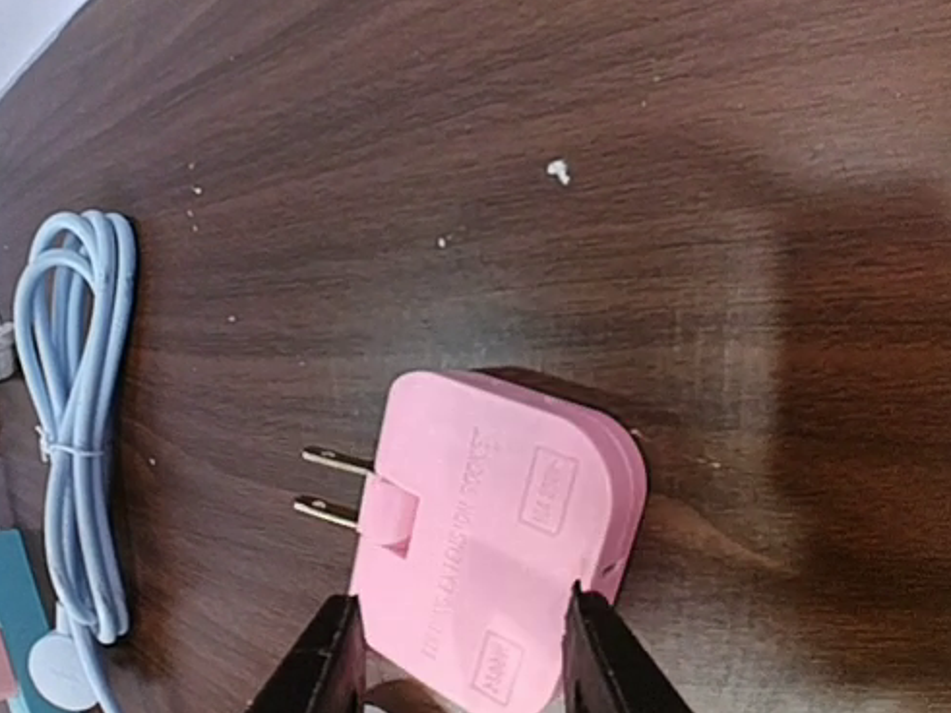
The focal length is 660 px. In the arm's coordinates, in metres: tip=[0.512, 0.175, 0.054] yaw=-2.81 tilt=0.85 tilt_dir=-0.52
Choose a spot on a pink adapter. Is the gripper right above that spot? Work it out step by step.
Pink adapter: at (506, 491)
Where the gripper would land: (533, 594)
Offset right in the picture ≈ -0.005 m
Offset up in the picture ≈ 0.020 m
Picture right, in the arm's axes = (cos(yaw), sin(yaw)) = (cos(-2.81), sin(-2.81)) = (-0.946, -0.326)
Picture up, in the arm's axes = (-sin(yaw), cos(yaw)) = (0.326, -0.946)
Move = offset right × picture right + offset up × picture up = -0.005 × (-0.946, -0.326) + 0.020 × (0.326, -0.946) = (0.011, -0.017) m
New position = tip + move = (0.512, 0.175) + (0.011, -0.017) = (0.523, 0.158) m
Length of the move = √(0.011² + (-0.017)²) = 0.02025 m
Lined up (within 0.02 m)? 0.02025 ≥ 0.02, so no
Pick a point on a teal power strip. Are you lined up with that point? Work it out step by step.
Teal power strip: at (2, 580)
Where the gripper would land: (533, 594)
Offset right in the picture ≈ -0.342 m
Offset up in the picture ≈ -0.077 m, after correcting for the viewing angle (in raw pixels, the point is above the landing spot)
Picture right, in the arm's axes = (cos(yaw), sin(yaw)) = (cos(-2.81), sin(-2.81)) = (-0.946, -0.326)
Picture up, in the arm's axes = (-sin(yaw), cos(yaw)) = (0.326, -0.946)
Move = offset right × picture right + offset up × picture up = -0.342 × (-0.946, -0.326) + (-0.077) × (0.326, -0.946) = (0.298, 0.184) m
New position = tip + move = (0.512, 0.175) + (0.298, 0.184) = (0.810, 0.359) m
Length of the move = √(0.298² + 0.184²) = 0.350 m
Lined up (within 0.02 m)? 0.350 ≥ 0.02, so no
